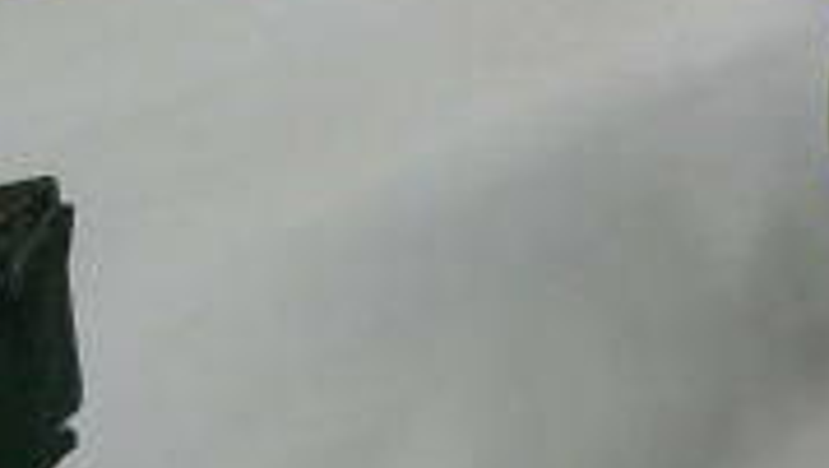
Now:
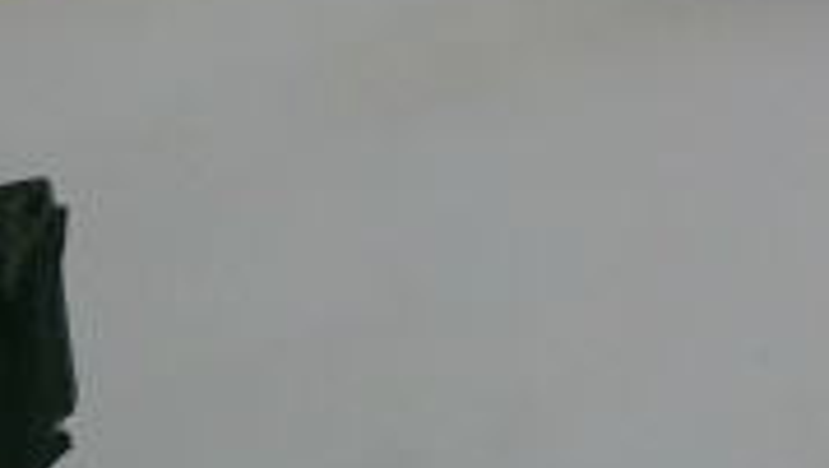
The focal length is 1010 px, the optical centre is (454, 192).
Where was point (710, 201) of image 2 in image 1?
[297, 401]
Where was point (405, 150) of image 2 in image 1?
out of view
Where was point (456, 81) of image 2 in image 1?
hidden
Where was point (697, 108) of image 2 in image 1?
[304, 273]
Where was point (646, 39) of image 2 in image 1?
[266, 181]
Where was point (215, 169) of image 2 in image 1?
out of view
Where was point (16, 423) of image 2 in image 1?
on the gripper
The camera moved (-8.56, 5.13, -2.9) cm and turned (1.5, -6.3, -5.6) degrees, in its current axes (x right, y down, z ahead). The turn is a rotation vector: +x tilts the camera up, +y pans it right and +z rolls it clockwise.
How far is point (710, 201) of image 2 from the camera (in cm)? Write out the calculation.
Same point in image 1: (297, 401)
Lens distortion: small
With the camera's turn undone = (297, 401) rotated by (-1.5, 6.3, 5.6) degrees = (388, 415)
Parallax in x = 388 - 710 = -322 px
Pixels from centre = 388 - 454 = -66 px
Depth = (focal length × move right - pixels from centre × move ahead) / parallax = (1010 × (-8.56) - (-66) × (-2.9)) / (-322) = (-8645.6 - 191.4) / (-322) = -8837 / (-322) = 27.4 cm
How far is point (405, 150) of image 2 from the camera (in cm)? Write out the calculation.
Same point in image 1: out of view, so can't triangulate
Depth ≈ 29.5 cm
